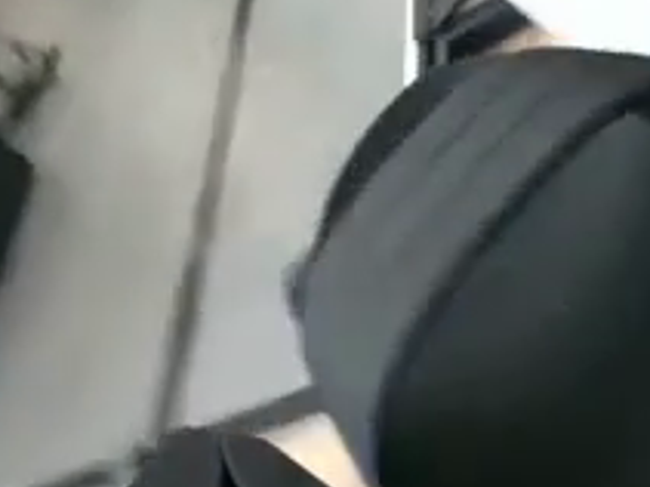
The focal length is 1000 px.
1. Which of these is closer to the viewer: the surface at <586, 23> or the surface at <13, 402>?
surface at <586, 23>
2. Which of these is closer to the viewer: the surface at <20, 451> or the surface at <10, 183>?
surface at <20, 451>
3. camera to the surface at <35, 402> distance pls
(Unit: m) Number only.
2.54
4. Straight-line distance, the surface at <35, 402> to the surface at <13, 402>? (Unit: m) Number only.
0.11
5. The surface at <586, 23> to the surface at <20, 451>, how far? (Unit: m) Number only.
2.31
